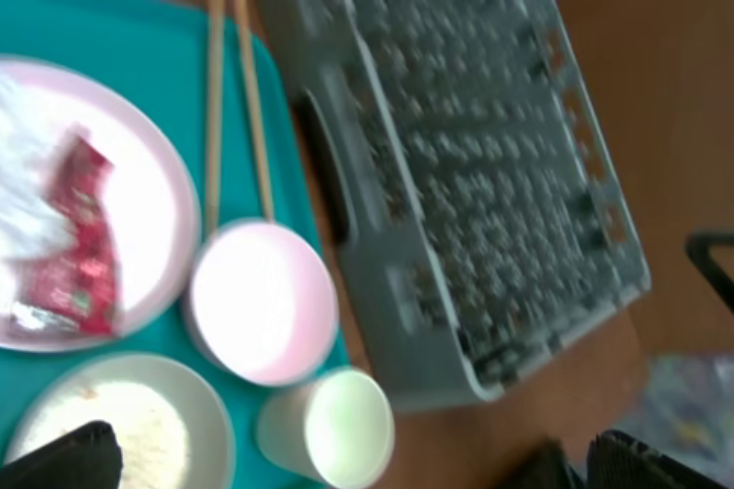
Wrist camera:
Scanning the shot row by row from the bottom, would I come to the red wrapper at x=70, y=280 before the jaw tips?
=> No.
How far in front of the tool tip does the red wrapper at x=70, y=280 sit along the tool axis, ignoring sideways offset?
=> The red wrapper at x=70, y=280 is 18.1 centimetres ahead.
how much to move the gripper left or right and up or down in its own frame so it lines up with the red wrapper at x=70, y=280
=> Move the gripper 16.5 centimetres to the left and 5.6 centimetres down.
